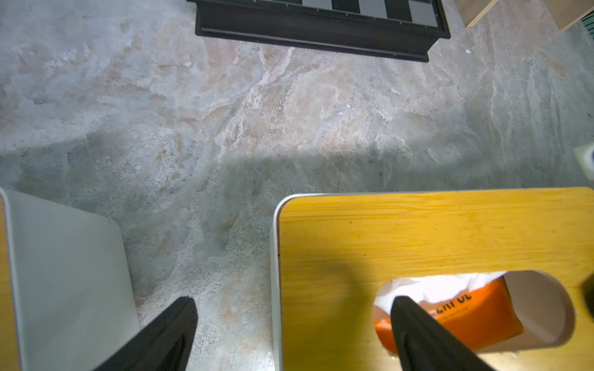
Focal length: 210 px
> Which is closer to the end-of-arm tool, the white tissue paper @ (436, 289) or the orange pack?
The white tissue paper.
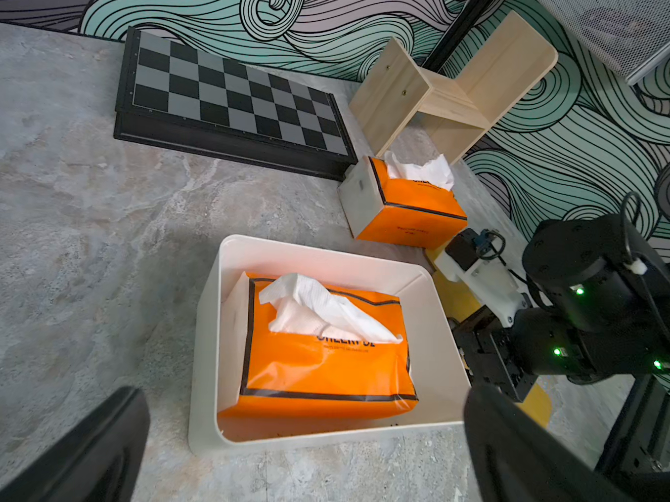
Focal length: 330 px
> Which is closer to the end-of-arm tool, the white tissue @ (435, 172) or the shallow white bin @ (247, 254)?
The shallow white bin.
